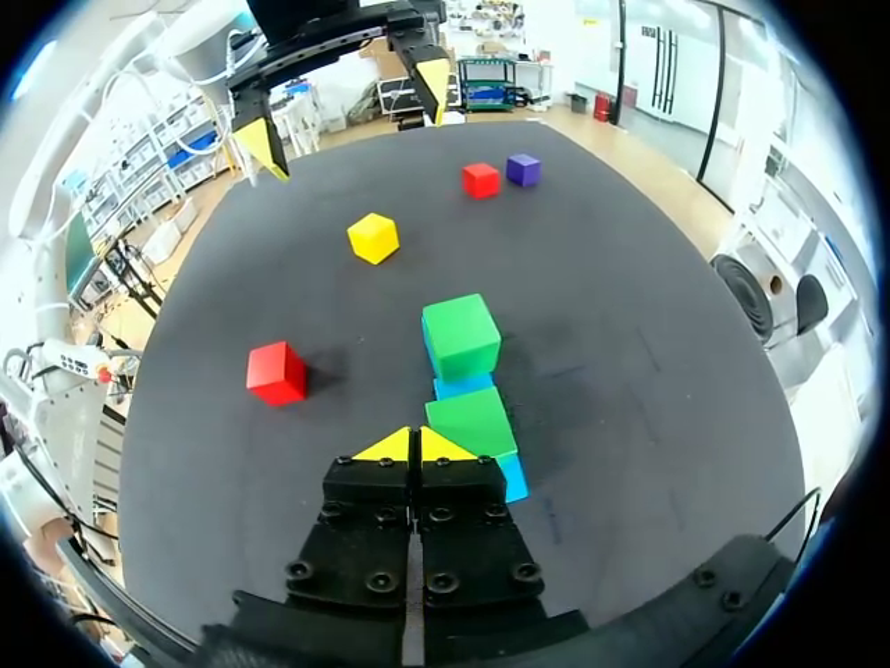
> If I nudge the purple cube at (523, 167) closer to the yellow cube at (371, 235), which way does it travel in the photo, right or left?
Left.
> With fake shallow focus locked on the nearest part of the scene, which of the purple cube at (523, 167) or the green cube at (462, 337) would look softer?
The purple cube.
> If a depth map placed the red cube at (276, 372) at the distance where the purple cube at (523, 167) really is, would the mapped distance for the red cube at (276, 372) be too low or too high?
Too high.
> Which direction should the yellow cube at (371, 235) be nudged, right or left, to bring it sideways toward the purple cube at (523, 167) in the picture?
Right.
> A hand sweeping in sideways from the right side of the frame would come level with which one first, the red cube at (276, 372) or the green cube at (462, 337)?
The green cube.
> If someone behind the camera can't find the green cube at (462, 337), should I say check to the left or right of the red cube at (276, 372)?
Right.
